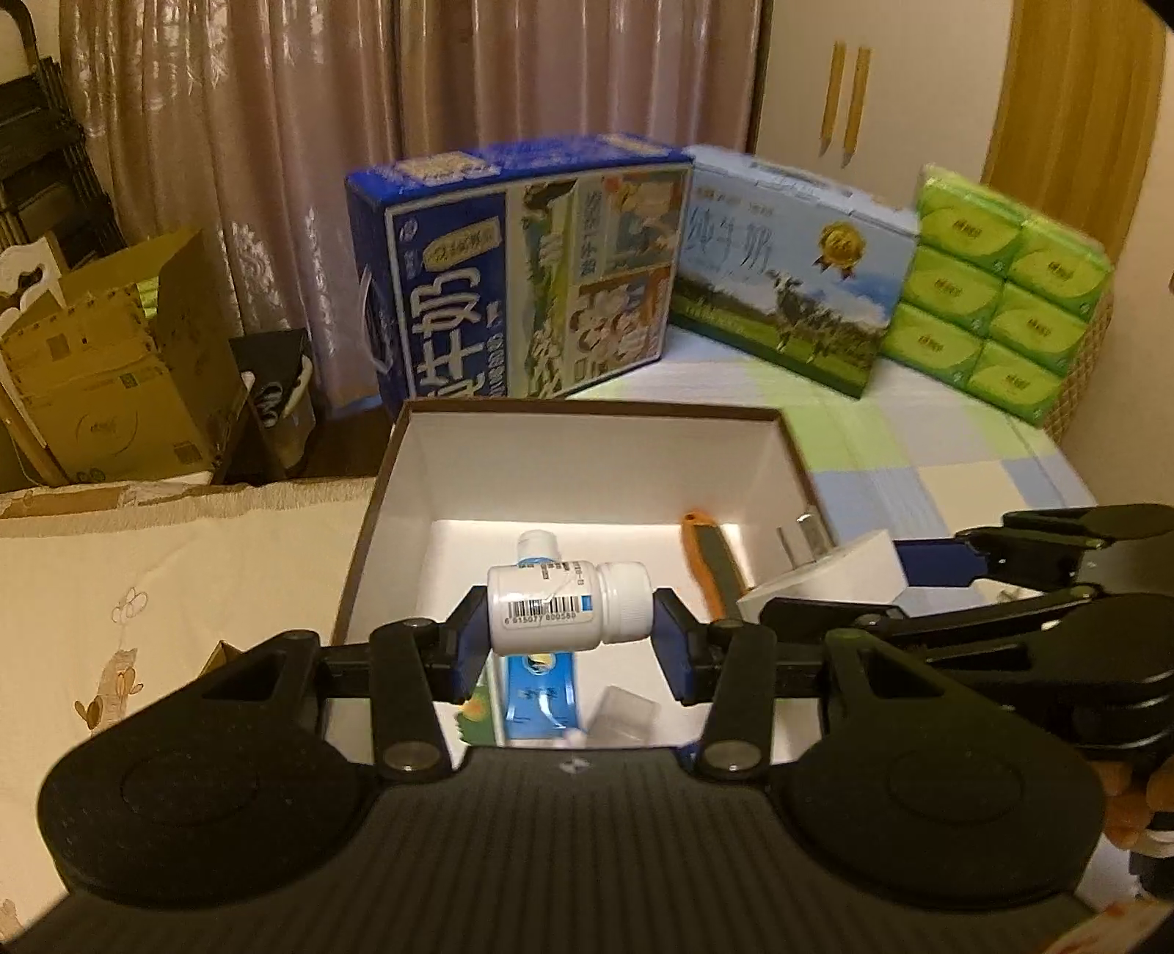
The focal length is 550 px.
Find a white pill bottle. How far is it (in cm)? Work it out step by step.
Position in the image: (544, 607)
Edges: (489, 610), (652, 601)
Span in pixels = √((652 - 489)² + (610 - 601)²) = 163 px
Physical span ≈ 4.4 cm
Depth = focal length · physical span / span in pixels = 550 · 4.4 / 163 = 14.8 cm
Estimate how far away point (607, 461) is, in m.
0.369
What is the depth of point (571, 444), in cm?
35.7
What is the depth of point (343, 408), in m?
1.624
